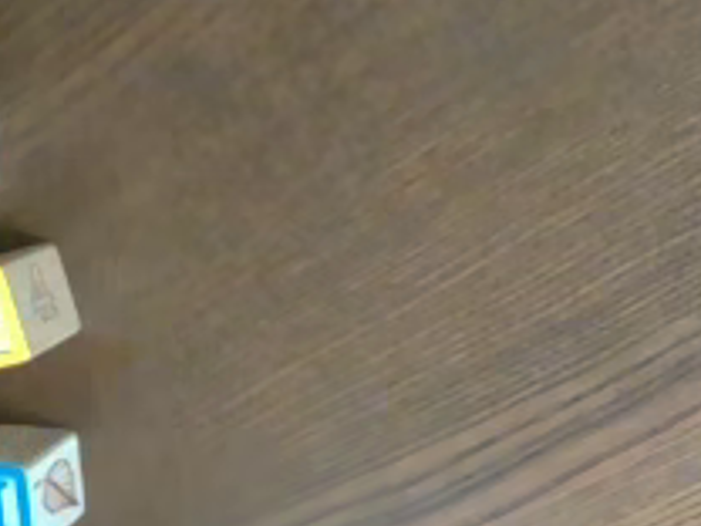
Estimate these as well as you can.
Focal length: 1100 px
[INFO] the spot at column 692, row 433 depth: 309mm
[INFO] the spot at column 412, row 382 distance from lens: 329mm
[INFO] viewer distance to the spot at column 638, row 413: 312mm
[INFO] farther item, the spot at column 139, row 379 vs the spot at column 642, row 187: the spot at column 139, row 379
